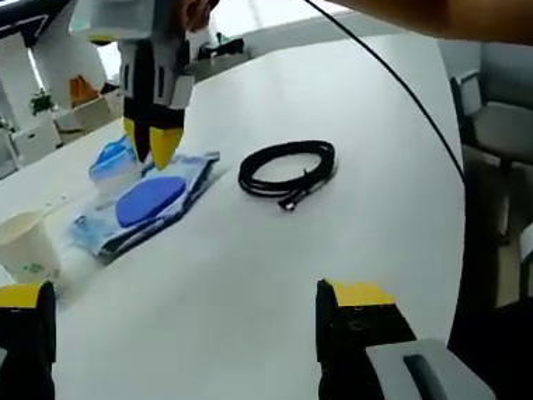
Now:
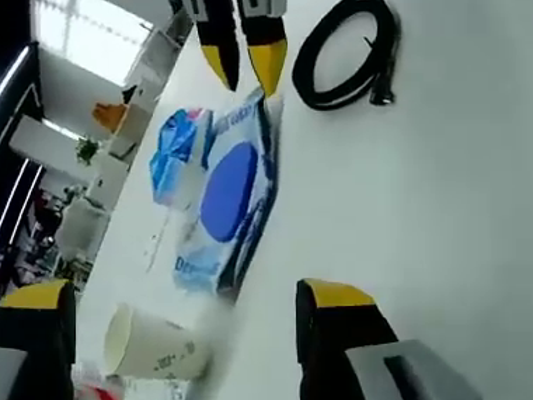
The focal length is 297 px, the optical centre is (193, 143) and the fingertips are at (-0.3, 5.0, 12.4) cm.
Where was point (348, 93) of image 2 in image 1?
[269, 190]
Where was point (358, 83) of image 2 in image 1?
[280, 188]
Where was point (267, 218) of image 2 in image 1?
[165, 227]
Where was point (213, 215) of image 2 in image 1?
[126, 207]
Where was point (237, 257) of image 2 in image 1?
[127, 237]
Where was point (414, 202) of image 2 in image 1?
[269, 267]
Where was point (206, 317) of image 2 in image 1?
[77, 264]
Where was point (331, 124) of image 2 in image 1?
[246, 201]
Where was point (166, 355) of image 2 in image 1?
[39, 264]
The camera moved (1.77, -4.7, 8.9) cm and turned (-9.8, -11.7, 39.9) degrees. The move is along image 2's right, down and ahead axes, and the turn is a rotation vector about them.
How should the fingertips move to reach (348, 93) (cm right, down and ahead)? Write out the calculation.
In image 1: (269, 190)
Lens distortion: too large to triangulate
Depth ≈ 21.9 cm
Right of the camera ≈ 12.8 cm
Down from the camera ≈ -4.2 cm
Offset = (right, down, depth) − fingertips = (12.8, -4.2, 21.9) − (-0.3, 5.0, 12.4) = (13.1, -9.2, 9.5) cm
Between the fingers? no
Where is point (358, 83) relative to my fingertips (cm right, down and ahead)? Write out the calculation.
In image 1: (280, 188)
Lens distortion: too large to triangulate
Depth ≈ 20.9 cm
Right of the camera ≈ 13.3 cm
Down from the camera ≈ -4.8 cm
Offset = (right, down, depth) − fingertips = (13.3, -4.8, 20.9) − (-0.3, 5.0, 12.4) = (13.6, -9.8, 8.5) cm
Between the fingers? no
